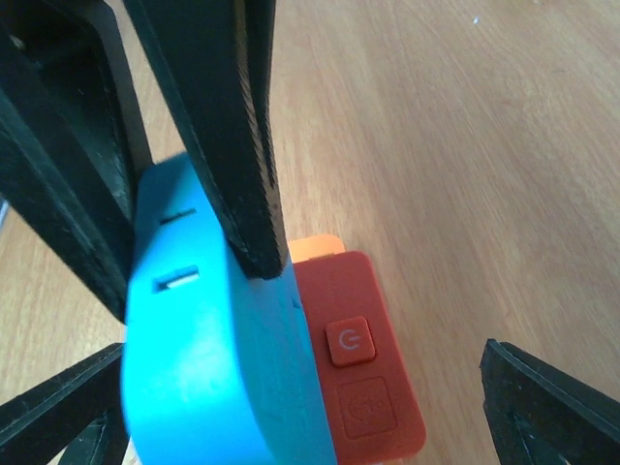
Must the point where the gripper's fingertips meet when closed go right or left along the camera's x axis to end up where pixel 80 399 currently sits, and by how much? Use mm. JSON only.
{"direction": "left", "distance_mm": 44}

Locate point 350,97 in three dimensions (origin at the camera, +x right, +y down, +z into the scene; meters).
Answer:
(0.034, -0.104, 0.298)

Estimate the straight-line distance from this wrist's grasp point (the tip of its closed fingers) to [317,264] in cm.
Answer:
3.2

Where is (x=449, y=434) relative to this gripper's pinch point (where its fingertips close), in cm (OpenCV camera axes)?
(6.2, 5.7, 7.3)

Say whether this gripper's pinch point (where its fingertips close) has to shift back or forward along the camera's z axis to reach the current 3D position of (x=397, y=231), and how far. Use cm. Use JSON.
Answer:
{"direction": "forward", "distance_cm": 13.2}

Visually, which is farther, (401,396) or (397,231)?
(397,231)

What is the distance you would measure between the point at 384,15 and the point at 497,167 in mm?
201

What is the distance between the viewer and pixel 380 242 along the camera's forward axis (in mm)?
225

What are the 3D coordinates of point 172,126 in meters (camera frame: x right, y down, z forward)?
(-0.108, -0.083, 0.304)

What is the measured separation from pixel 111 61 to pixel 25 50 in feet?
0.06

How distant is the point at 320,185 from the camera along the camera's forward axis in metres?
0.25

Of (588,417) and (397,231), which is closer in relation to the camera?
(588,417)

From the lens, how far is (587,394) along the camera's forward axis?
6.5cm

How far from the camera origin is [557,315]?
0.624 feet

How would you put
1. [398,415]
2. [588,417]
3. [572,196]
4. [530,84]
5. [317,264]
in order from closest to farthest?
[588,417] → [398,415] → [317,264] → [572,196] → [530,84]

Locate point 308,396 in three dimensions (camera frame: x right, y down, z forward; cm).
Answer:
(0.0, 3.5, 7.9)

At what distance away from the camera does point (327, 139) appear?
0.907ft

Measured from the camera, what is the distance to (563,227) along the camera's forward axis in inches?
8.52

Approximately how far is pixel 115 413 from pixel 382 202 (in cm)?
18.9

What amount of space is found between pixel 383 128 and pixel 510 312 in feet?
0.49

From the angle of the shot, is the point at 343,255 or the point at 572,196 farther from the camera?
the point at 572,196

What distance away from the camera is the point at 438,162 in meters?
0.25

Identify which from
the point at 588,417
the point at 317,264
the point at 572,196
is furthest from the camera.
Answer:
the point at 572,196

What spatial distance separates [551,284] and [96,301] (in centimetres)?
25.7

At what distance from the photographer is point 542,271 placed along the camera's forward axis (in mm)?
204

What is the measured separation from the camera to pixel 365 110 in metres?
0.29

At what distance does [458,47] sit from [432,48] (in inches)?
0.84
